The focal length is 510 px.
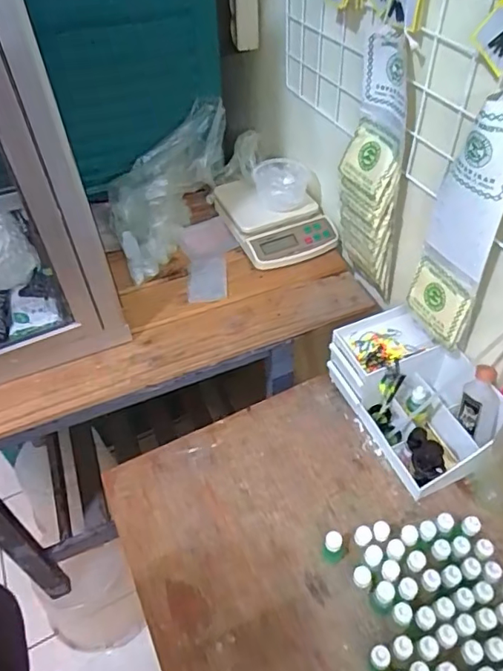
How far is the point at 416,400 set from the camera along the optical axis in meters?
0.674

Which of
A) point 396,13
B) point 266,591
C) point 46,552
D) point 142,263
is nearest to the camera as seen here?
point 396,13

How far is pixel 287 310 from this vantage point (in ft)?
2.567

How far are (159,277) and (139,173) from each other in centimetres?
18.4

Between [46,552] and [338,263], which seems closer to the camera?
[338,263]

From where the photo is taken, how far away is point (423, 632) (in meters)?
0.539

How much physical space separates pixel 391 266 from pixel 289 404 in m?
0.253

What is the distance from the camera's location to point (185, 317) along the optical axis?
783 millimetres

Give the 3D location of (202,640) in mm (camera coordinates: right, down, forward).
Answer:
(-52, 323, 580)

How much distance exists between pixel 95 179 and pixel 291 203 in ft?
1.220

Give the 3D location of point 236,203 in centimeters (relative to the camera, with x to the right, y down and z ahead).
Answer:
(-2.8, -24.6, 93.9)

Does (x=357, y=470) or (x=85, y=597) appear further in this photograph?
(x=85, y=597)

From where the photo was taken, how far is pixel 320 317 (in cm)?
78.1

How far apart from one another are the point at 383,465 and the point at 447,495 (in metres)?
0.086

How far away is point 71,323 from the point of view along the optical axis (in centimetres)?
68.7

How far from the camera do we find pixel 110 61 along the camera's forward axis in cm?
77.0

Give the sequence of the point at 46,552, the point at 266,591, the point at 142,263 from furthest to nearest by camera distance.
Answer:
the point at 46,552
the point at 142,263
the point at 266,591

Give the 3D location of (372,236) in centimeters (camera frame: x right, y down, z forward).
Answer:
(17.1, -14.0, 70.6)

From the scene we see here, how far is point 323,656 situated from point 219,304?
464 millimetres

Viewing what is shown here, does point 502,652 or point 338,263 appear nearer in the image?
point 502,652

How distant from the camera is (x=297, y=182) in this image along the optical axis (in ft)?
2.882

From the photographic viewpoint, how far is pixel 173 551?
0.642 m

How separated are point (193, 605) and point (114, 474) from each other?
0.651 ft
